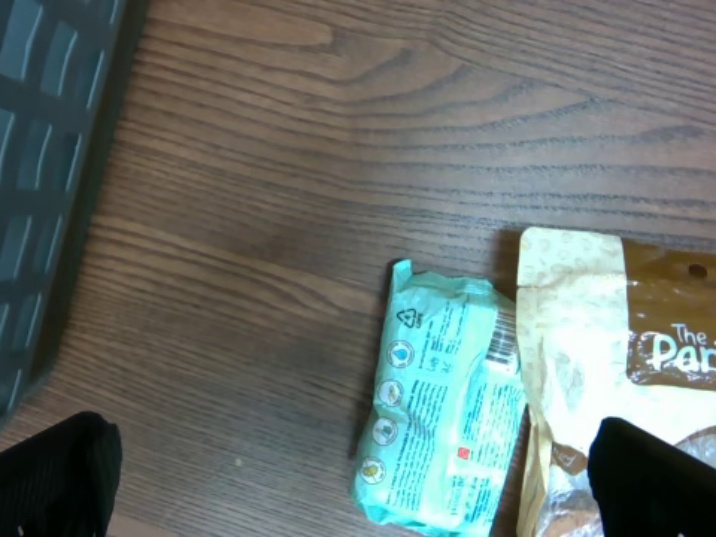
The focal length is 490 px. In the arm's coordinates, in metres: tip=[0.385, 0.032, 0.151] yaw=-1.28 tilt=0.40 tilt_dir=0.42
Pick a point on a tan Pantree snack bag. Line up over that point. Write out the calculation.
Tan Pantree snack bag: pixel (671, 336)
Going straight down, the gripper lands at: (363, 317)
Error right in the image ~ 0.125 m
Error up in the image ~ 0.002 m
Image right, in the arm's axes = (cos(yaw), sin(yaw)) = (cos(-1.28), sin(-1.28)) = (0.287, -0.958)
Image up, in the arm's axes = (-sin(yaw), cos(yaw)) = (0.958, 0.287)
Move = error right * image right + error up * image up = 0.125 * (0.287, -0.958) + 0.002 * (0.958, 0.287) = (0.038, -0.119) m
New position = tip + move = (0.385, 0.032) + (0.038, -0.119) = (0.423, -0.087) m
Distance to move = sqrt(0.038**2 + (-0.119)**2) = 0.125 m
Lined up before the move (within 0.02 m)? 0.125 >= 0.02, so no
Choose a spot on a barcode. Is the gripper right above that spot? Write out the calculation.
Barcode: pixel (500, 352)
Going straight down, the gripper lands at: (363, 317)
Error right in the image ~ 0.064 m
Error up in the image ~ -0.012 m
Image right, in the arm's axes = (cos(yaw), sin(yaw)) = (cos(-1.28), sin(-1.28)) = (0.287, -0.958)
Image up, in the arm's axes = (-sin(yaw), cos(yaw)) = (0.958, 0.287)
Move = error right * image right + error up * image up = 0.064 * (0.287, -0.958) + (-0.012) * (0.958, 0.287) = (0.007, -0.065) m
New position = tip + move = (0.385, 0.032) + (0.007, -0.065) = (0.392, -0.033) m
Distance to move = sqrt(0.007**2 + (-0.065)**2) = 0.065 m
Lined up (within 0.02 m)? 0.065 >= 0.02, so no
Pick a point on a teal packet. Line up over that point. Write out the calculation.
Teal packet: pixel (440, 434)
Going straight down, the gripper lands at: (363, 317)
Error right in the image ~ 0.037 m
Error up in the image ~ -0.050 m
Image right, in the arm's axes = (cos(yaw), sin(yaw)) = (cos(-1.28), sin(-1.28)) = (0.287, -0.958)
Image up, in the arm's axes = (-sin(yaw), cos(yaw)) = (0.958, 0.287)
Move = error right * image right + error up * image up = 0.037 * (0.287, -0.958) + (-0.050) * (0.958, 0.287) = (-0.037, -0.050) m
New position = tip + move = (0.385, 0.032) + (-0.037, -0.050) = (0.348, -0.018) m
Distance to move = sqrt((-0.037)**2 + (-0.050)**2) = 0.062 m
Lined up before the move (within 0.02 m)? 0.062 >= 0.02, so no
